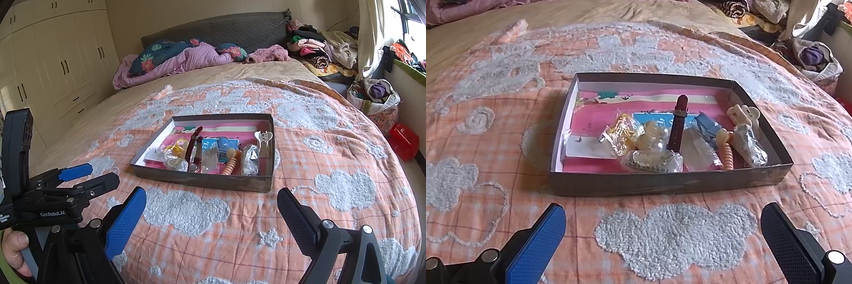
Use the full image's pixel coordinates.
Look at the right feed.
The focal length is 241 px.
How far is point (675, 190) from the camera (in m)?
0.27
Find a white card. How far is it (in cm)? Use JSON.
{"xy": [588, 149], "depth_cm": 29.0}
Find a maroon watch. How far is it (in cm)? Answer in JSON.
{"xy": [677, 126], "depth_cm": 27.8}
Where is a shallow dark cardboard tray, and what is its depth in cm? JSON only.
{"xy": [662, 182], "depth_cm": 25.5}
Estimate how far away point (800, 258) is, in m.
0.07
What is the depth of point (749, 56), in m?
0.68
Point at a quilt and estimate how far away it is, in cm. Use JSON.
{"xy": [674, 243], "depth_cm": 23.2}
